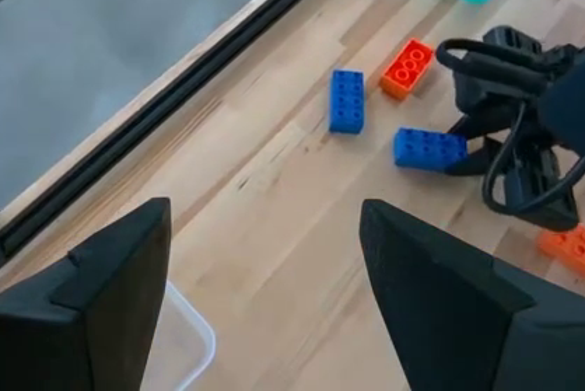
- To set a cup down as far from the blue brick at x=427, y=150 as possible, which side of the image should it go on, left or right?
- left
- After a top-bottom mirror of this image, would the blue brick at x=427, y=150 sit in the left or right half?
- right
